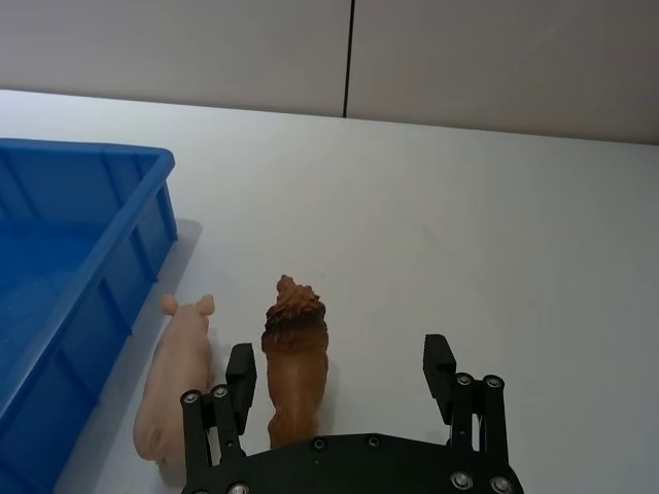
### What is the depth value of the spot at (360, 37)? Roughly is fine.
I'd say 46 centimetres.

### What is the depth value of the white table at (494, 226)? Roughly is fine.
I'd say 37 centimetres.

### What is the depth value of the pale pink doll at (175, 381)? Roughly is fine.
I'd say 18 centimetres.

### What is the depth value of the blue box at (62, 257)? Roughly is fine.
I'd say 31 centimetres.

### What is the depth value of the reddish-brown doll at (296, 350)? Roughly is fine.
I'd say 18 centimetres.

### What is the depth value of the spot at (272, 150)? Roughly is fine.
I'd say 45 centimetres.

